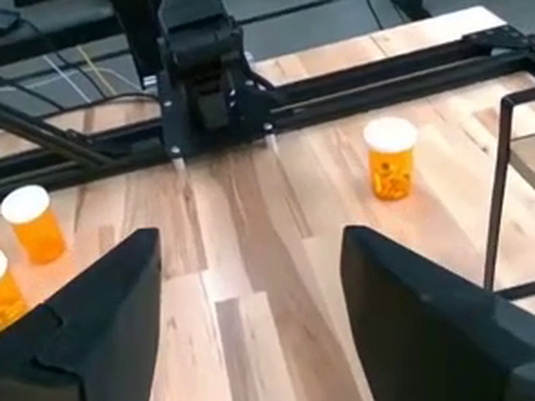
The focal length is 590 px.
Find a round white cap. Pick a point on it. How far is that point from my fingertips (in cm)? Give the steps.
Where the fingertips would meet: pixel (265, 250), depth ≈ 10.9 cm
Round white cap: pixel (26, 202), depth ≈ 55.8 cm
Forward = object depth − fingertip depth = 55.8 − 10.9 = 44.9 cm
Right of the fingertips ≈ -18.2 cm
Down from the fingertips ≈ 3.1 cm
Distance = √(forward² + right² + down²) = √(44.9² + (-18.2)² + 3.1²) = 48.5 cm
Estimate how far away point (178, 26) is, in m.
0.60
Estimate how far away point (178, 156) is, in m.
0.65
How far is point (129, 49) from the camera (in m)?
1.00
